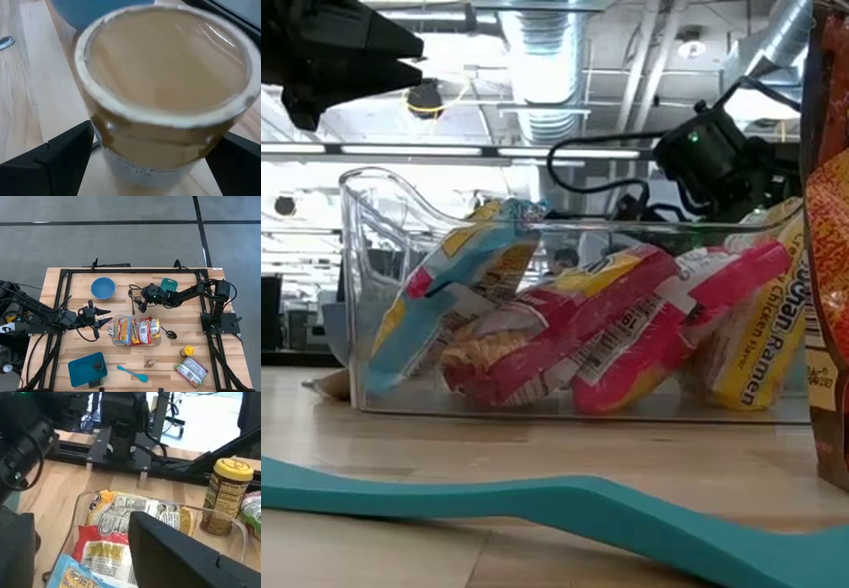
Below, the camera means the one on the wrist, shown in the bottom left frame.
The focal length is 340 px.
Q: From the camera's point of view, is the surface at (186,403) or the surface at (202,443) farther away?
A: the surface at (186,403)
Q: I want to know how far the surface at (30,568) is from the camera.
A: 0.09 m
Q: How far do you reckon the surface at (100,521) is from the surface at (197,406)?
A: 4.27 m
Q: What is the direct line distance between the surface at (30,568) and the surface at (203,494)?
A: 0.58 m
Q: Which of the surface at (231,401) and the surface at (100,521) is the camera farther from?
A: the surface at (231,401)
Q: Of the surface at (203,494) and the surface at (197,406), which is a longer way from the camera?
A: the surface at (197,406)
